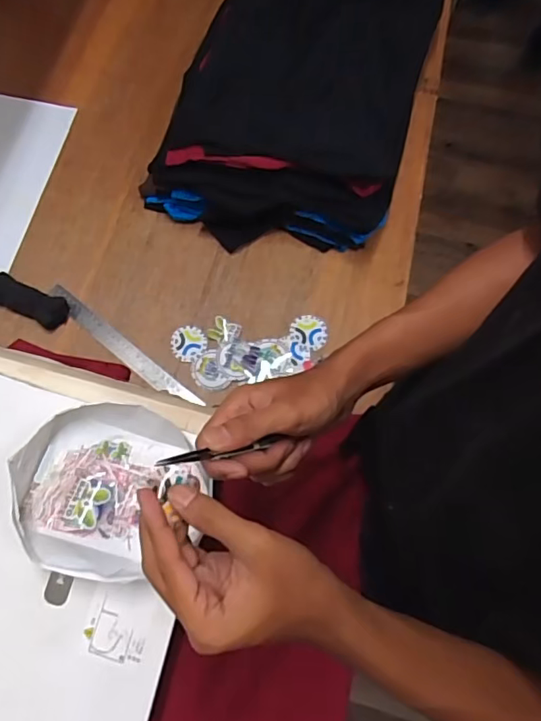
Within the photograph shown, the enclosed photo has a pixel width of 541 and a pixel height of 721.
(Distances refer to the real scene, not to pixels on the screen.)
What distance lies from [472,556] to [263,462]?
16.2 cm

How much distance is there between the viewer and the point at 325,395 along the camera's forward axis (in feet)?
1.328

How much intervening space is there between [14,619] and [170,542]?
30.3 centimetres

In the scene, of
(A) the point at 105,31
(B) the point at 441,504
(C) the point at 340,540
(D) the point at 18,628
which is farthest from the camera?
(A) the point at 105,31

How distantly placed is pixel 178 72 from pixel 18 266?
0.482 meters

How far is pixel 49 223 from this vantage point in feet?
2.627

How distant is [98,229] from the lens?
0.804 m

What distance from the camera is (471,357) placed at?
0.413 m

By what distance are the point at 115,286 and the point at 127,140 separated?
281 mm

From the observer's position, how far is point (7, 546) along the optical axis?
0.542m

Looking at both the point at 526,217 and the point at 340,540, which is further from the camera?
the point at 526,217

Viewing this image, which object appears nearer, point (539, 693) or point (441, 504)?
point (539, 693)

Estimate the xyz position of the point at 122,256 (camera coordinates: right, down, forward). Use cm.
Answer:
(-23.5, -16.6, 79.9)

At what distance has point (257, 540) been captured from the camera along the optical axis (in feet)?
1.099

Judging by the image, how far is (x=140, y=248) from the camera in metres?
0.805

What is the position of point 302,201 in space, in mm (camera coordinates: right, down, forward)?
(46, -233, 747)

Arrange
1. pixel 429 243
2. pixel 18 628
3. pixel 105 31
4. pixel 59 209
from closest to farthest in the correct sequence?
pixel 18 628 < pixel 59 209 < pixel 105 31 < pixel 429 243

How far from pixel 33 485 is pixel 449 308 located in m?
0.441

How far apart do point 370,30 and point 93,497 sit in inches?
33.63

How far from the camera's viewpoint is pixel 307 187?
73.1 centimetres

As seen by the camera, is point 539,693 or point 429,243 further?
point 429,243

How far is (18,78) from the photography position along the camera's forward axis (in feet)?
2.871

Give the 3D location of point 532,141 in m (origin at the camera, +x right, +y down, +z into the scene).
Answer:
(0.912, -0.772, 1.849)
